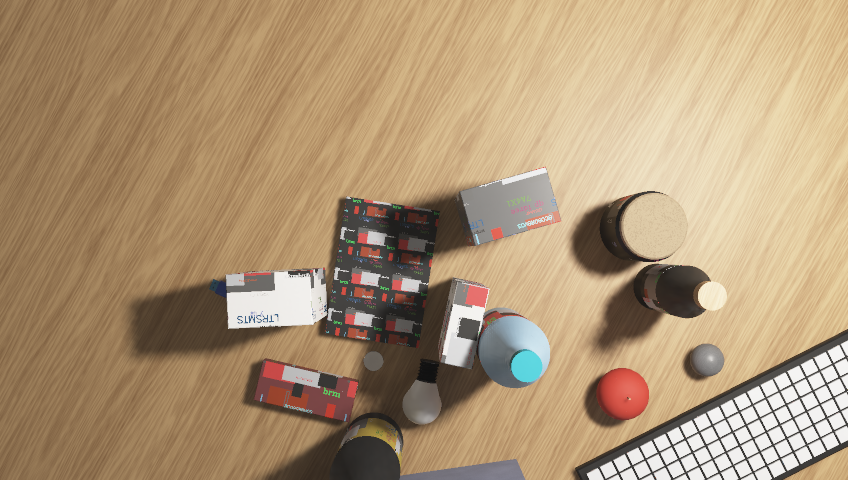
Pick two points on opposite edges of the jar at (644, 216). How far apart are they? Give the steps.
True size: about 7.9 cm
Opposite edges: (644, 192), (644, 261)
Size in pixels = 261 - 192 = 69 px
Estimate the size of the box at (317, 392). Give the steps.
True size: about 12.2 cm
Opposite edges: (259, 379), (353, 401)
Size in pixels = sqrt((353 - 259)^2 + (401 - 379)^2) = 97 px
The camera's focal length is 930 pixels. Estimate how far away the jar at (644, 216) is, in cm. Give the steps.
Distance = focal length * true size / size in pixels = 930 * 7.9 / 69 = 106.5 cm
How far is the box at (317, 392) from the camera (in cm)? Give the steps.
Distance = focal length * true size / size in pixels = 930 * 12.2 / 97 = 117.0 cm
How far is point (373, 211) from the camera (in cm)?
118.1
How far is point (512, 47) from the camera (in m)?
1.20
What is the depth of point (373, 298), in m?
1.18
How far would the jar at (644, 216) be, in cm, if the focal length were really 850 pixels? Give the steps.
Distance = focal length * true size / size in pixels = 850 * 7.9 / 69 = 97.3 cm
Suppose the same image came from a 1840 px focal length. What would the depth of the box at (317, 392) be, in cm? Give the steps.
Distance = focal length * true size / size in pixels = 1840 * 12.2 / 97 = 231.4 cm
